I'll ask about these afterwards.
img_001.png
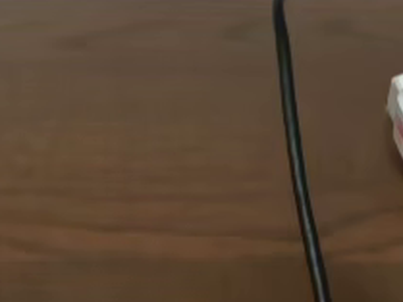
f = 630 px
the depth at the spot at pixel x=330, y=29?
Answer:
523 mm
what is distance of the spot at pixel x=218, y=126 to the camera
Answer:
419 mm
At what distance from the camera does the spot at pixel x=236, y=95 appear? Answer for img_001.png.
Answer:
449 mm
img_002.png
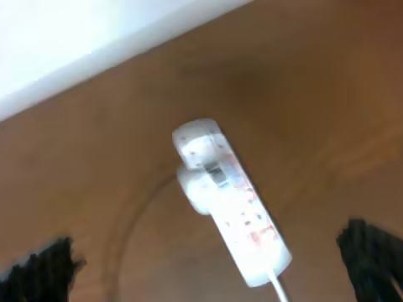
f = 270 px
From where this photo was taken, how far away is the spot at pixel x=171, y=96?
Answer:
448 mm
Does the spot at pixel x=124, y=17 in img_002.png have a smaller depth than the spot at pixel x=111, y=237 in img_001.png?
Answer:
no
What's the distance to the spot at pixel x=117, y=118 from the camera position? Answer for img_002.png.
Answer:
448 mm
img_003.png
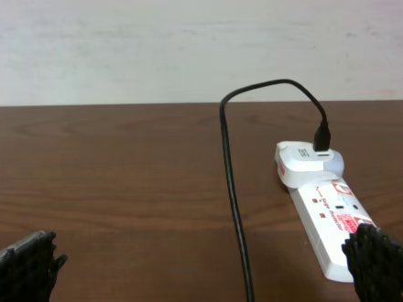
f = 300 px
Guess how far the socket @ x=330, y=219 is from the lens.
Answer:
299 mm
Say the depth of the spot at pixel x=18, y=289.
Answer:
76 mm
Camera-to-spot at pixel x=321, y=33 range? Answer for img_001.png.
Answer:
517 mm
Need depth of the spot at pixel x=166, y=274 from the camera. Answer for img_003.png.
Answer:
274 mm
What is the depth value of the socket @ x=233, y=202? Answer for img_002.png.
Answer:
359 mm
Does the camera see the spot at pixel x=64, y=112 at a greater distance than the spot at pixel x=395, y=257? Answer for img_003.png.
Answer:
yes
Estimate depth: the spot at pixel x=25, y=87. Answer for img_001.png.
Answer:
470 mm
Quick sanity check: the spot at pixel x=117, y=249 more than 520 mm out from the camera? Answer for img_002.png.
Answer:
no
